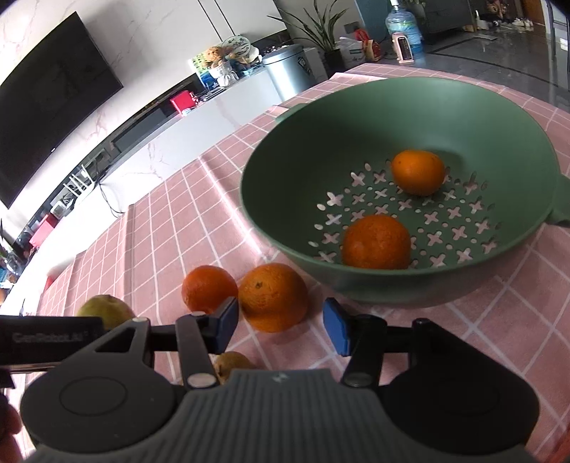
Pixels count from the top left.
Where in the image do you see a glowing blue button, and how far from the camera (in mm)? This image doesn't seem to have a glowing blue button in it.
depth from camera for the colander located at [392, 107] Maybe 194 millimetres.
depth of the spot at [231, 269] Close to 229 millimetres.
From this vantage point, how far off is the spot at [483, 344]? Roughly 110 millimetres from the viewpoint.
